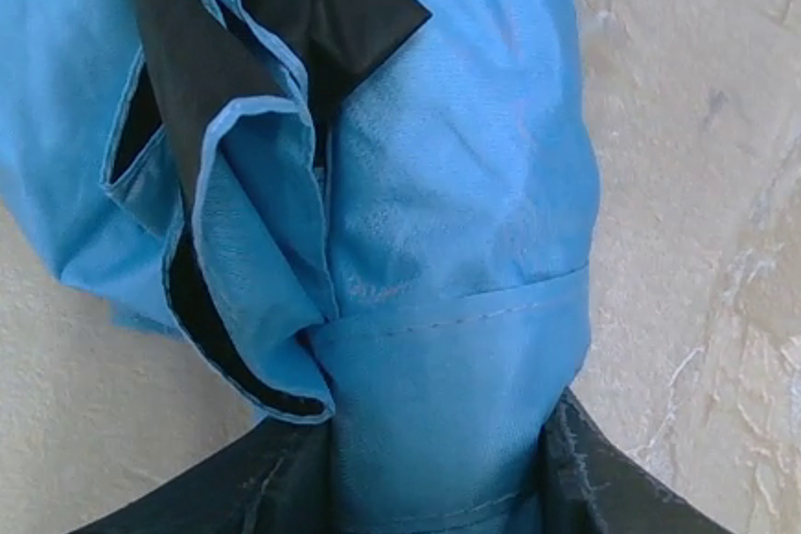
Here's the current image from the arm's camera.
lateral offset of the umbrella from the gripper fingers?
(A) right by 2.2 centimetres (B) left by 2.2 centimetres
Answer: B
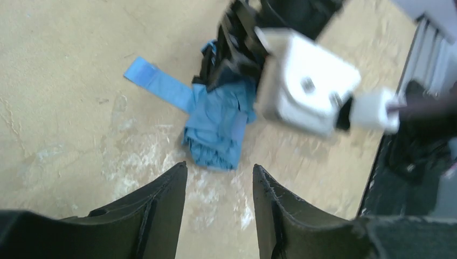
lateral offset of the cloth @ <219, 110> from the gripper fingers in cm?
Answer: left by 0.4 centimetres
